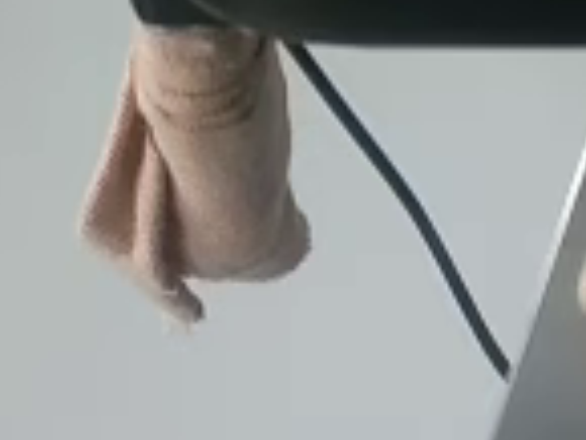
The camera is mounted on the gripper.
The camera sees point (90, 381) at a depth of 115 cm.
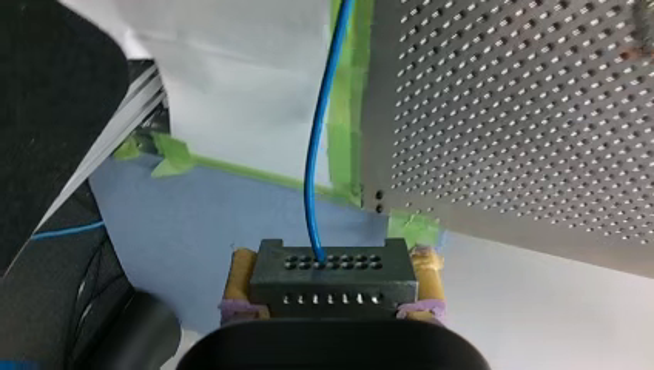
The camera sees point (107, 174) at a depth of 84 cm.
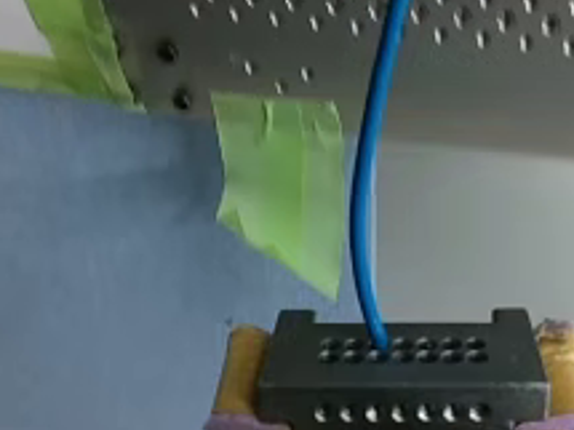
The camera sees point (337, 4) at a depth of 38 cm.
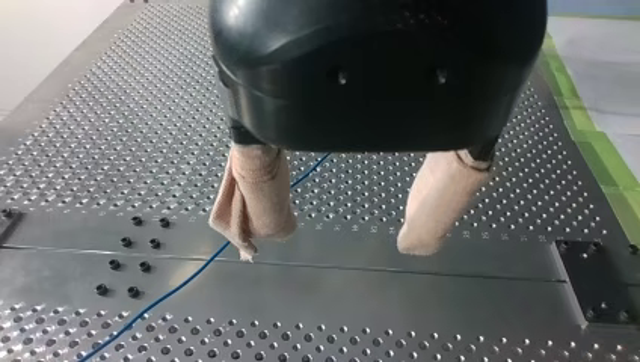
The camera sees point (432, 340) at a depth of 40 cm.
